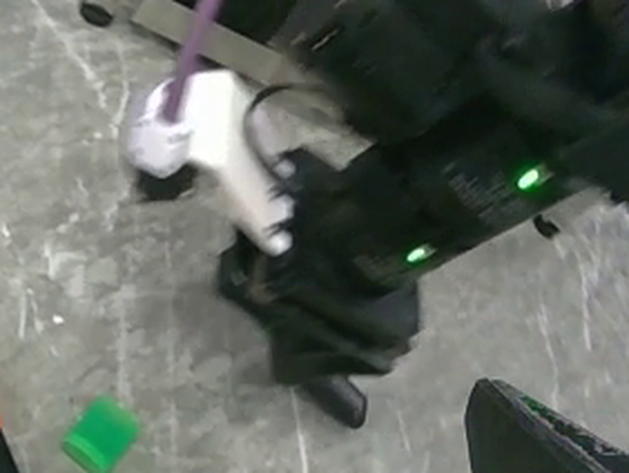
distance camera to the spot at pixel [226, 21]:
0.564 m
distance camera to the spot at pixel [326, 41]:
0.296 m
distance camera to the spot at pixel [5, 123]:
0.487 m
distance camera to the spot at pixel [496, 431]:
0.132 m
